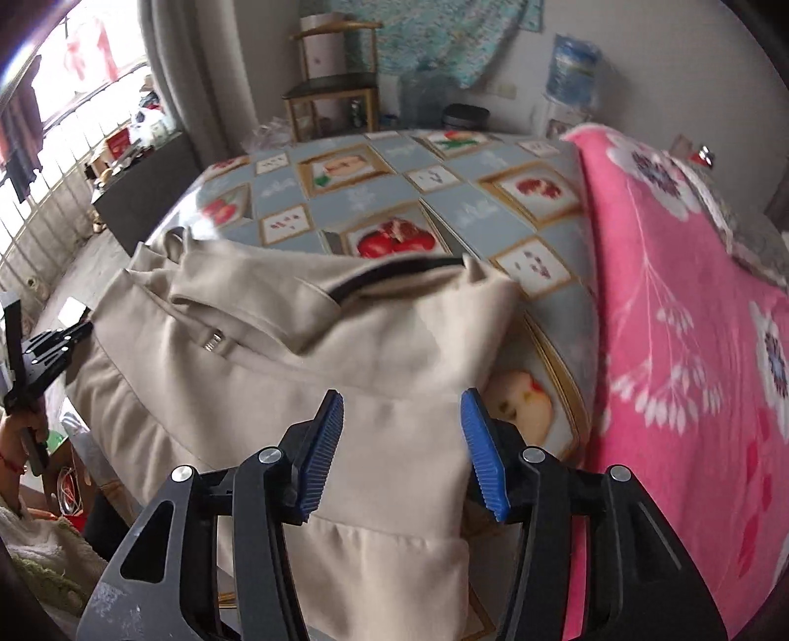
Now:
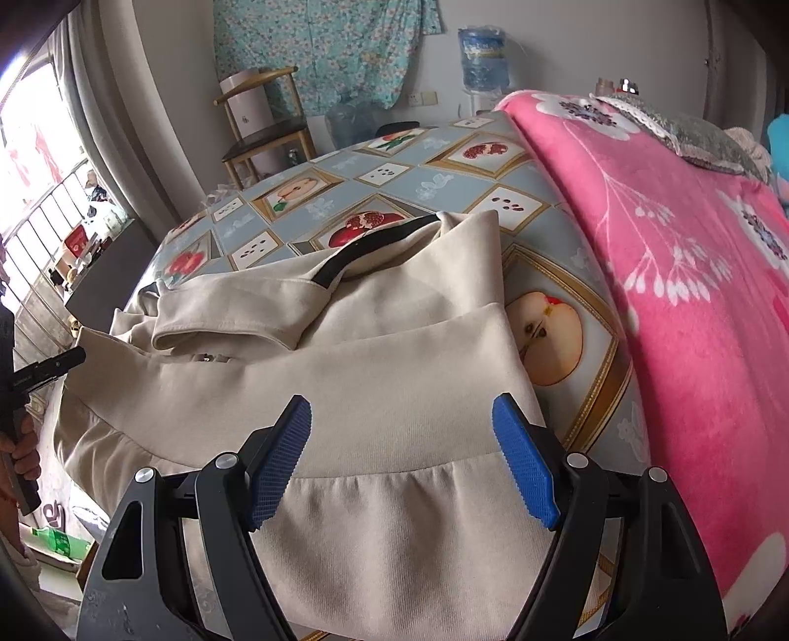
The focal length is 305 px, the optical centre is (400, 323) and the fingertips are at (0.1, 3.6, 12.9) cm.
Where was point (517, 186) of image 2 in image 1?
[553, 245]
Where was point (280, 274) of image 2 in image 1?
[301, 272]
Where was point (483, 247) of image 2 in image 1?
[491, 317]
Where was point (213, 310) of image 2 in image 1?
[231, 291]
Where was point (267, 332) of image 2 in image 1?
[275, 334]
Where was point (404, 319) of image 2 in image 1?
[398, 363]
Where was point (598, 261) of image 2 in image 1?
[599, 351]
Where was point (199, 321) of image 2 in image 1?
[216, 297]
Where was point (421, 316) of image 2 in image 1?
[414, 365]
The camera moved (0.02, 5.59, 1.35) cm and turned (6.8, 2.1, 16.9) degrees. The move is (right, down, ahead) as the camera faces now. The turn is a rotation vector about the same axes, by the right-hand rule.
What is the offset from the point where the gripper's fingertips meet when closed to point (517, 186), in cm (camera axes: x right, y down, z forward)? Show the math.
Match in image 1: (553, 245)
Lens distortion: too large to triangulate
Depth ≈ 28.2 cm
Right of the camera ≈ 12.3 cm
Down from the camera ≈ -14.6 cm
Offset = (right, down, depth) - fingertips = (12.3, -14.6, 28.2) - (0.1, 3.6, 12.9) = (12.2, -18.2, 15.3) cm
Between the fingers? no
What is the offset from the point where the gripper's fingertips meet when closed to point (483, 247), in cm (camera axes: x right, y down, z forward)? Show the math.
Match in image 1: (491, 317)
Lens distortion: small
With the camera's turn undone = (491, 317) rotated by (-6.8, -2.1, -16.9) degrees = (479, 328)
Shift in y = 328 - 247 = 81 px
Pixels from centre = 328 - 323 = 5 px
Depth = (focal length * move down - pixels from centre * move ahead) / shift = (305 * 5.59 - 5 * 1.35) / 81 = (1704.95 - 6.75) / 81 = 1698.2 / 81 = 21.0 cm
Right of the camera ≈ 5.9 cm
Down from the camera ≈ -5.5 cm
Offset = (right, down, depth) - fingertips = (5.9, -5.5, 21.0) - (0.1, 3.6, 12.9) = (5.8, -9.1, 8.1) cm
Between the fingers? no
